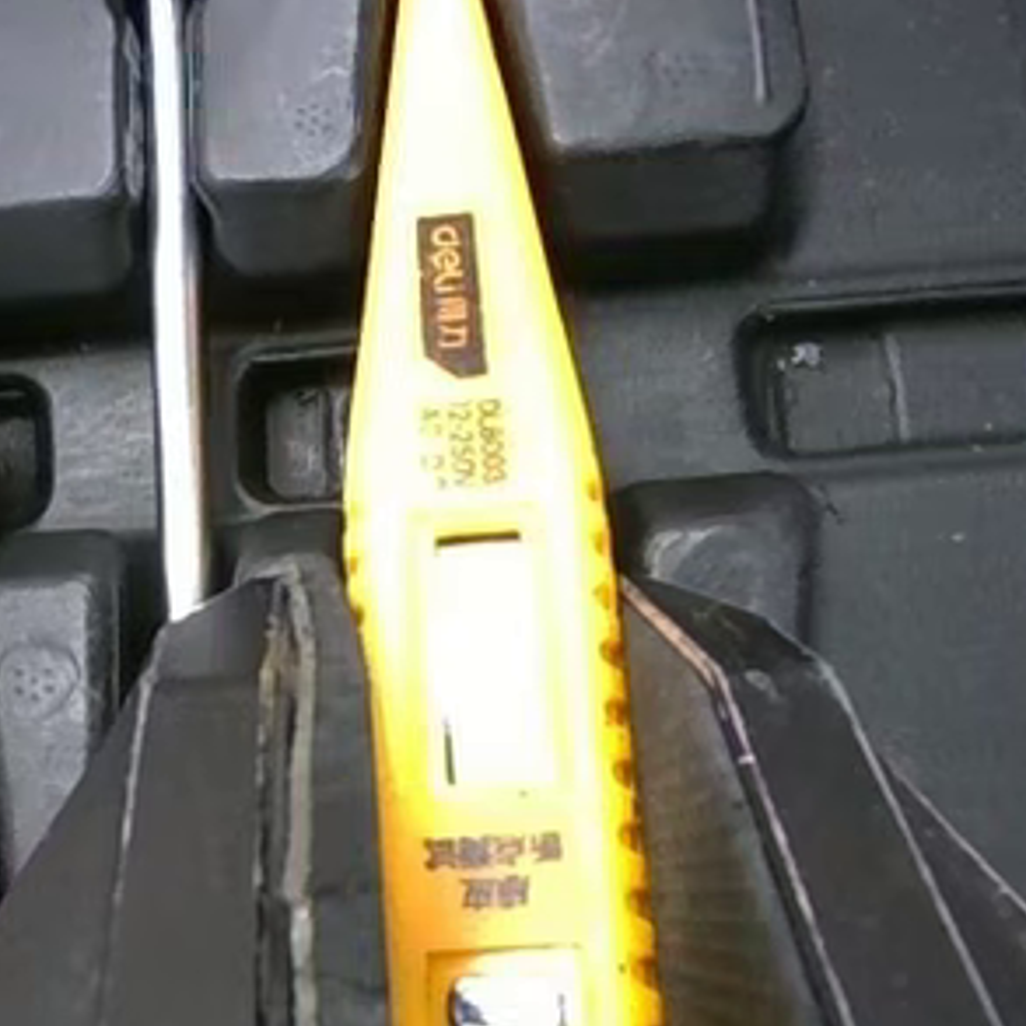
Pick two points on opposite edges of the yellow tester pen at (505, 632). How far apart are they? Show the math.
True size ≈ 1.7 cm
Endpoints: (366, 644), (618, 624)
Size in the image = √((618 − 366)² + (644 − 624)²) = 253 px
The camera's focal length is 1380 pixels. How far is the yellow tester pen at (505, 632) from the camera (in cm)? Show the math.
Depth = focal length × true size / size in the image = 1380 × 1.7 / 253 = 9.3 cm
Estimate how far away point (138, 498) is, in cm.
11.0
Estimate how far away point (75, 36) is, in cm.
10.8
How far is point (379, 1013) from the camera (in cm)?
7.3
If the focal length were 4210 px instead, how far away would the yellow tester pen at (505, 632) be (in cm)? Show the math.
Depth = focal length × true size / size in the image = 4210 × 1.7 / 253 = 28.3 cm
